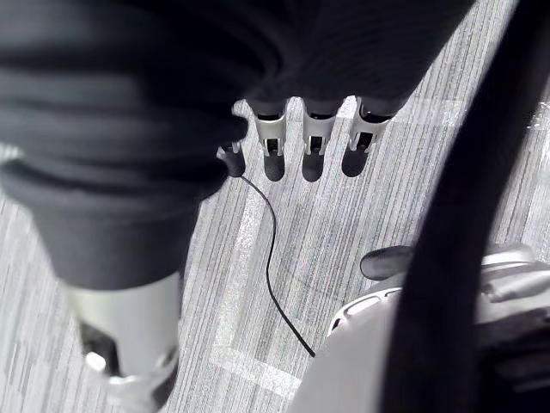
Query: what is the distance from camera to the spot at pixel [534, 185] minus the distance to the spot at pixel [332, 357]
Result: Estimated 31.1 cm.
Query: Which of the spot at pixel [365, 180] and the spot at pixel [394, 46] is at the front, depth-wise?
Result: Looks like the spot at pixel [394, 46].
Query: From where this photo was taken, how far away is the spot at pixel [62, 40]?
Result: Somewhere near 4.0 cm.
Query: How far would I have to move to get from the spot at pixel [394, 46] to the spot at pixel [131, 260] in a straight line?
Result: Around 8.3 cm, point to point.
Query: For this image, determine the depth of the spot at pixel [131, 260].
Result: Roughly 6.0 cm.
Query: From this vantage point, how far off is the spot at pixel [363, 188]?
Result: Estimated at 57.8 cm.
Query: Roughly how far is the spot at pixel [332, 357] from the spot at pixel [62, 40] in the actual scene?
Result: 18.5 cm
